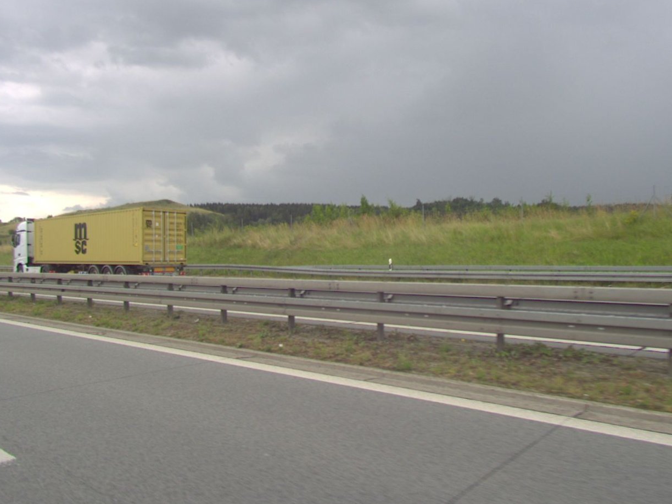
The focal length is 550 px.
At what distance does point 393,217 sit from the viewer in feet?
124

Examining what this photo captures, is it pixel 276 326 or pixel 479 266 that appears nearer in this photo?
pixel 276 326

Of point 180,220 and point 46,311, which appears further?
point 180,220

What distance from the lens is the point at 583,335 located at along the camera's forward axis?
6.54 meters

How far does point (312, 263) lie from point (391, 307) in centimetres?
2470

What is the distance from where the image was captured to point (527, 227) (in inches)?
1058

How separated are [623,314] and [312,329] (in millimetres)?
5129

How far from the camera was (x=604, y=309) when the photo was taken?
6.97m

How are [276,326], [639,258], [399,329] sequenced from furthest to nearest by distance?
[639,258]
[276,326]
[399,329]

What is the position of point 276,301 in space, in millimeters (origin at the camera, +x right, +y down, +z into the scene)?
(-1082, 861, 9830)

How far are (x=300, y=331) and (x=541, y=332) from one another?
440cm

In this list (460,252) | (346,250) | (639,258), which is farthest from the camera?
(346,250)

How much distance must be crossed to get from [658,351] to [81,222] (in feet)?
91.2

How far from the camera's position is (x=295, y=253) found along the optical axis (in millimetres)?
34675

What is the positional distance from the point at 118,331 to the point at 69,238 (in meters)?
20.5

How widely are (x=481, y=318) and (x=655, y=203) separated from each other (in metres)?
20.6

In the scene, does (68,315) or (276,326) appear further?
(68,315)

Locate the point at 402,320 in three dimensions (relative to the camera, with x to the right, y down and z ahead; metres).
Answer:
(0.97, 0.98, 8.11)

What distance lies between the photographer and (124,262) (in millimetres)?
25753

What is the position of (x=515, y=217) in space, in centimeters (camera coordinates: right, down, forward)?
(1084, -202, 3352)

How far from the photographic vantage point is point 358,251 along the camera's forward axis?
31.5 m

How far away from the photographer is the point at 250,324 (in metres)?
10.9

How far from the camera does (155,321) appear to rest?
12.0 m
